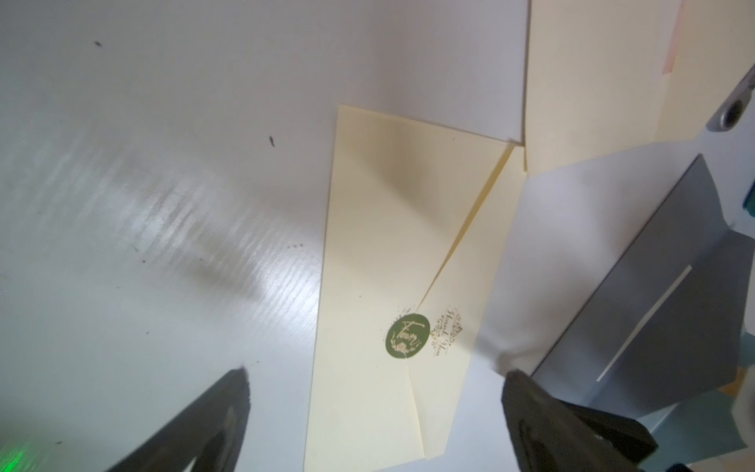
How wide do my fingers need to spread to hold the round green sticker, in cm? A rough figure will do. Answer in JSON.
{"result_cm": 3}
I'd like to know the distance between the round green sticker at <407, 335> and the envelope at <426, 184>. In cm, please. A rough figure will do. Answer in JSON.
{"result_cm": 9}
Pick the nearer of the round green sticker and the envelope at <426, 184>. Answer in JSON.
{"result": "envelope"}
